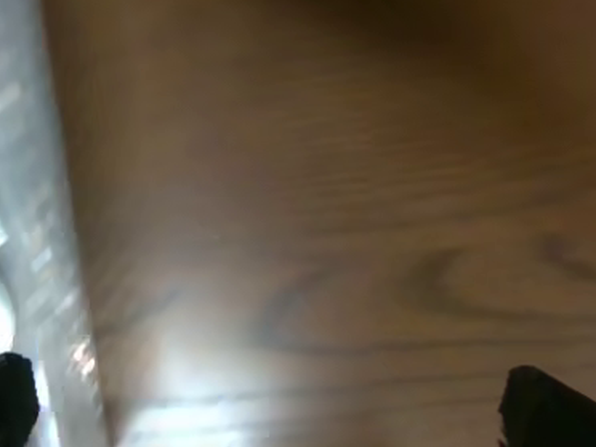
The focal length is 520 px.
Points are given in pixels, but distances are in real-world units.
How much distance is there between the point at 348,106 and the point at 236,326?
5.28 inches

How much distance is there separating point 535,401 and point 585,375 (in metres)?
0.271

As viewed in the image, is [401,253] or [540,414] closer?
[540,414]

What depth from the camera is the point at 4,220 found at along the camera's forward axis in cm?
26.0

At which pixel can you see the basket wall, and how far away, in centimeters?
[37, 229], 26.3 centimeters

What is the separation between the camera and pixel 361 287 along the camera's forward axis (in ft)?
0.964

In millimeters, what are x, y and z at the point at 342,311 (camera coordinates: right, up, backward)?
(24, -49, -295)

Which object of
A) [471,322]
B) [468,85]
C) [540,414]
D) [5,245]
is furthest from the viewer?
[471,322]

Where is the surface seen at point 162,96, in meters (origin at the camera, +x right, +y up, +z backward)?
(-0.071, 0.066, -0.265)

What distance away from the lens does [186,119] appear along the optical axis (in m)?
0.268

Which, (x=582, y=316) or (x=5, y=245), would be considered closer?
(x=5, y=245)

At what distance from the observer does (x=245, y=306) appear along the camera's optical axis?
0.943ft

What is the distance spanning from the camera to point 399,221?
0.953 feet

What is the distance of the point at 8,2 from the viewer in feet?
0.805

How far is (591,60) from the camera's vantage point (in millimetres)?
290

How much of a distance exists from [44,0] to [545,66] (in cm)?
26.6

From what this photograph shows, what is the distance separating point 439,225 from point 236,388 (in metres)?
0.146

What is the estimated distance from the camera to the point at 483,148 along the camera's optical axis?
290 millimetres
